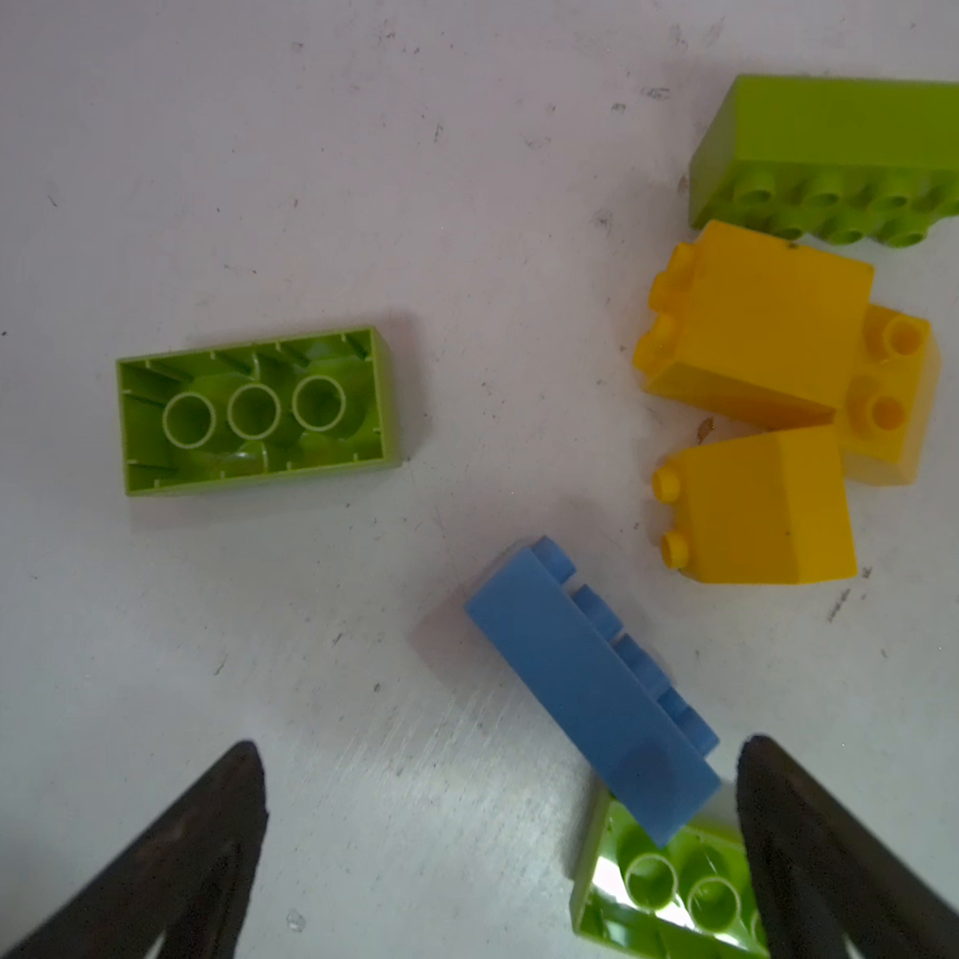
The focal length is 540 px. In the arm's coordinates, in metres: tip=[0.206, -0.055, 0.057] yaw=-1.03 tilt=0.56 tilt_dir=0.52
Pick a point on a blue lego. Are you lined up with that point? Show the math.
Blue lego: pixel (593, 698)
Spot straight below the gripper: (485, 688)
Offset right in the image ~ 0.023 m
Offset up in the image ~ 0.006 m
Image right, in the arm's axes = (cos(yaw), sin(yaw)) = (cos(-1.03), sin(-1.03)) = (0.515, -0.857)
Image up, in the arm's axes = (-sin(yaw), cos(yaw)) = (0.857, 0.515)
Move = offset right * image right + offset up * image up = 0.023 * (0.515, -0.857) + 0.006 * (0.857, 0.515) = (0.017, -0.017) m
Target = tip + move = (0.206, -0.055) + (0.017, -0.017) = (0.223, -0.072) m
Length of the move = sqrt(0.017**2 + (-0.017)**2) = 0.024 m
Lined up (within 0.02 m)? 0.024 >= 0.02, so no
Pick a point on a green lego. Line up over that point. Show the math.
Green lego: pixel (658, 888)
Spot straight below the gripper: (485, 688)
Offset right in the image ~ 0.043 m
Offset up in the image ~ -0.043 m
Image right, in the arm's axes = (cos(yaw), sin(yaw)) = (cos(-1.03), sin(-1.03)) = (0.515, -0.857)
Image up, in the arm's axes = (-sin(yaw), cos(yaw)) = (0.857, 0.515)
Move = offset right * image right + offset up * image up = 0.043 * (0.515, -0.857) + (-0.043) * (0.857, 0.515) = (-0.015, -0.059) m
Target = tip + move = (0.206, -0.055) + (-0.015, -0.059) = (0.191, -0.114) m
Length of the move = sqrt((-0.015)**2 + (-0.059)**2) = 0.061 m
Lined up already (within 0.02 m)? 0.061 >= 0.02, so no
